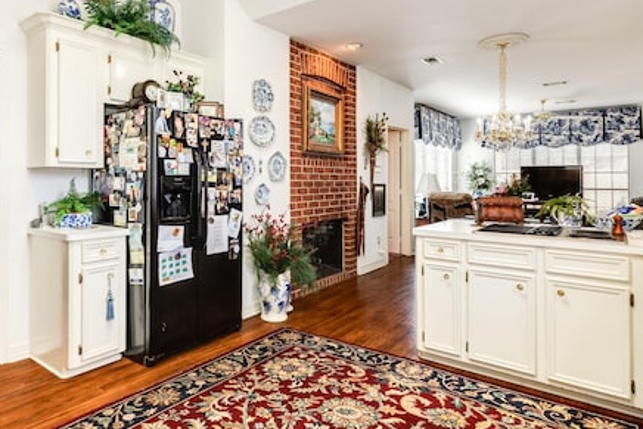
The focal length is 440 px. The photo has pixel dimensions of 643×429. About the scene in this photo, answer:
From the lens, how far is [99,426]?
2111 millimetres

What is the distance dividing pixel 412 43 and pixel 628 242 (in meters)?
2.75

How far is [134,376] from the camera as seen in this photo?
8.74 ft

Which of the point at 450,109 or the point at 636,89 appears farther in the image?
the point at 450,109

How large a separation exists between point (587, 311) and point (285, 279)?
2113 mm

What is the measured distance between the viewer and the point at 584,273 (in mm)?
2573

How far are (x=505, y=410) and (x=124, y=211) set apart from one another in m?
2.47

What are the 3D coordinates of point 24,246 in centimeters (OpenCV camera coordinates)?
(-202, 22, 280)

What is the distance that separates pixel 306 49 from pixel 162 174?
241 cm

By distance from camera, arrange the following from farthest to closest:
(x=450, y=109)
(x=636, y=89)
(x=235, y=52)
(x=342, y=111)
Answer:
(x=450, y=109) → (x=636, y=89) → (x=342, y=111) → (x=235, y=52)

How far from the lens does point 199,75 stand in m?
3.62

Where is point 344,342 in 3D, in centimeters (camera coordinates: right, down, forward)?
(14, 92, 336)

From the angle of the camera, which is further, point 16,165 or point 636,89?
point 636,89

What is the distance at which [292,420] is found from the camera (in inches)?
89.7

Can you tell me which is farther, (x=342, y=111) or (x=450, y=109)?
(x=450, y=109)

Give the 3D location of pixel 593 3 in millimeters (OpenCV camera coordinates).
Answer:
(2085, -1653, 3628)

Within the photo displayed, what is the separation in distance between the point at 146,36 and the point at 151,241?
5.07 ft

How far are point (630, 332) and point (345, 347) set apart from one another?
5.27 ft

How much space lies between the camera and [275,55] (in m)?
4.06

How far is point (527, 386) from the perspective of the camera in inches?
111

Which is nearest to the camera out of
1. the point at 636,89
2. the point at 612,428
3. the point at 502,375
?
the point at 612,428

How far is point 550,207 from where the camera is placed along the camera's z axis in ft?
10.4

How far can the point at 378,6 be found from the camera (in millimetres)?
3468
